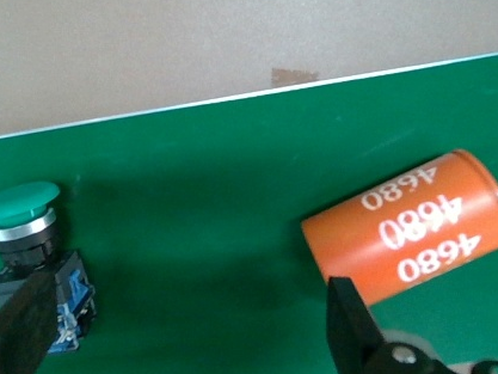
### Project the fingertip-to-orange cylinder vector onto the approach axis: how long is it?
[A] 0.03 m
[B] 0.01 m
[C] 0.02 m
A

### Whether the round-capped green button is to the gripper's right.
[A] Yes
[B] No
B

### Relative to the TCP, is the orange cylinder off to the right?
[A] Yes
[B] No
A

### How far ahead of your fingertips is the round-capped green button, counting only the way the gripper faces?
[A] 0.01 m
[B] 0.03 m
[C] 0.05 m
C

